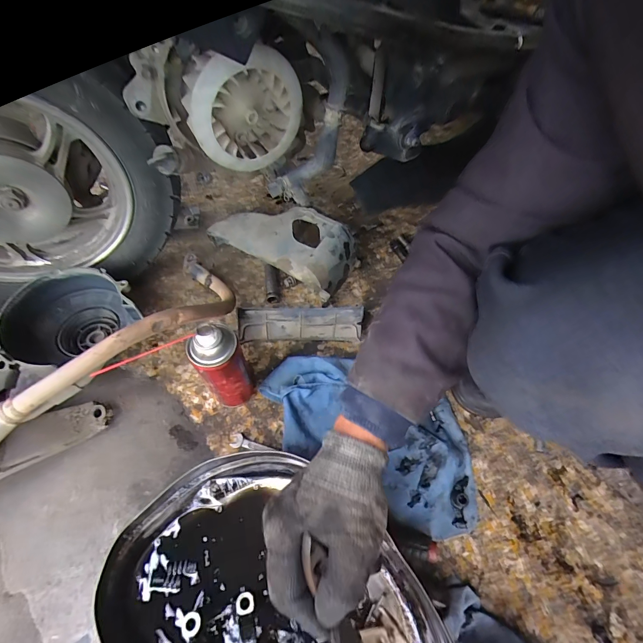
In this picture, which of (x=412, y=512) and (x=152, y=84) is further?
(x=412, y=512)

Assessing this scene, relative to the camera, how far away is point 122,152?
0.44m

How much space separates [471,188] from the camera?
0.26 metres

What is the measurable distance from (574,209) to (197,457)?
1.613 ft

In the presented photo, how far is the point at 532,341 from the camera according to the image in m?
0.18

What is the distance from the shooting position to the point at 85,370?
394 millimetres

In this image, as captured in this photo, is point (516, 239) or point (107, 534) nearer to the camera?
point (516, 239)

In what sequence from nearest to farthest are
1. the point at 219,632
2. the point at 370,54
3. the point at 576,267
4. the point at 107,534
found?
the point at 576,267
the point at 219,632
the point at 107,534
the point at 370,54

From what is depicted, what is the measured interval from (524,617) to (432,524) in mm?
128

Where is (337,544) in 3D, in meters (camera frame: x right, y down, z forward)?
(0.010, 0.138, 0.214)

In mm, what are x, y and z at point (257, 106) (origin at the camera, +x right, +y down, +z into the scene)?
(-75, -251, 403)

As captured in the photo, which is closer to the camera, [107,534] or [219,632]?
[219,632]

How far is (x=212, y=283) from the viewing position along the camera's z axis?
22.95 inches

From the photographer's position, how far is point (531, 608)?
0.39 meters

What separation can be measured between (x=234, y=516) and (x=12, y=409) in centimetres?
27.5

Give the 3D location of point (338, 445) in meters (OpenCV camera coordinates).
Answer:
(0.012, 0.091, 0.253)

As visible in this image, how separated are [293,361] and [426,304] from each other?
28.4 cm

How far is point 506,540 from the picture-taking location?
0.43m

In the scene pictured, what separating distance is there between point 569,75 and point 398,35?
250 mm

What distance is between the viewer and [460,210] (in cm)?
27.1

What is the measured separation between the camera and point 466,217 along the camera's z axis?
266 millimetres

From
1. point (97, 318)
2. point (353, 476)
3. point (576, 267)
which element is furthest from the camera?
point (97, 318)

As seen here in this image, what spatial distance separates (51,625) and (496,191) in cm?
62.4
